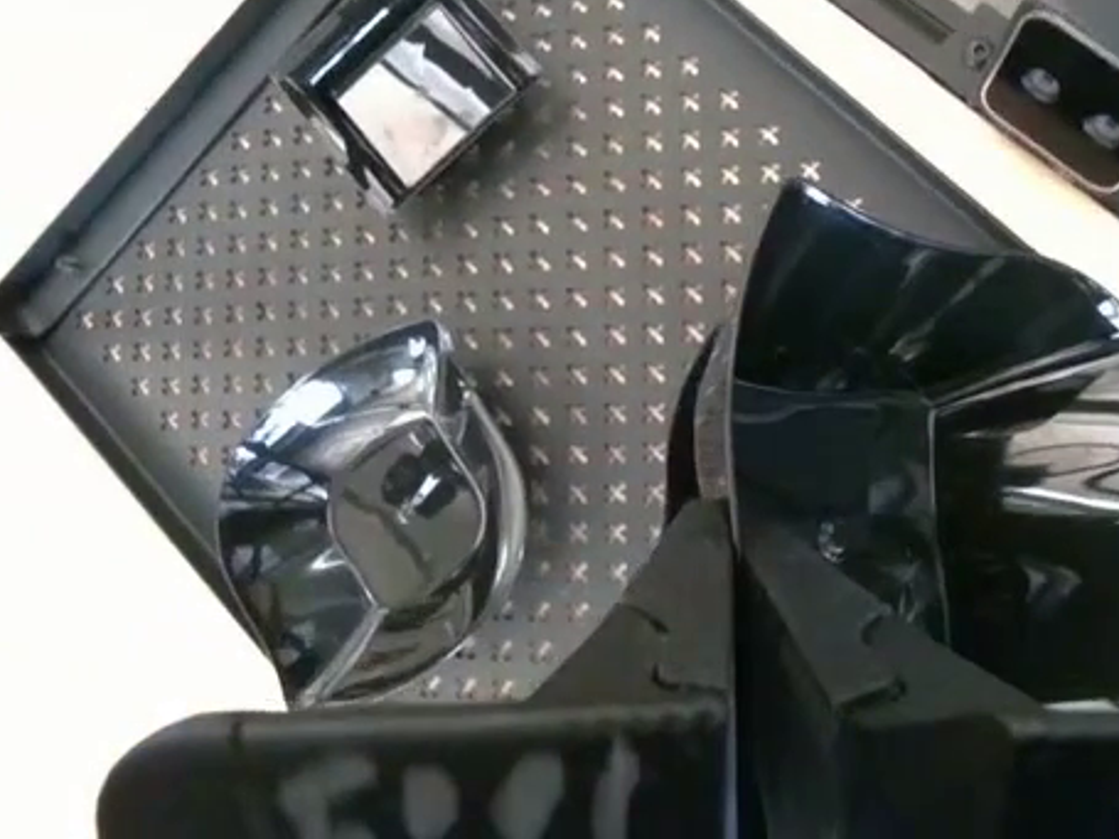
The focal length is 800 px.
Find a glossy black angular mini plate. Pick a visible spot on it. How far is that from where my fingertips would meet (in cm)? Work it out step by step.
Where the fingertips would meet: at (740, 542), depth ≈ 11.0 cm
Glossy black angular mini plate: at (409, 67), depth ≈ 24.2 cm
Ahead = object depth − fingertip depth = 24.2 − 11.0 = 13.2 cm
Right of the fingertips ≈ -8.9 cm
Down from the fingertips ≈ -12.2 cm
Straight-line distance = √(ahead² + right² + down²) = √(13.2² + (-8.9)² + (-12.2)²) = 20.1 cm
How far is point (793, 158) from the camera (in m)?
0.226
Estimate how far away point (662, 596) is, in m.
0.078
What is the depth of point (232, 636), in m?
0.245
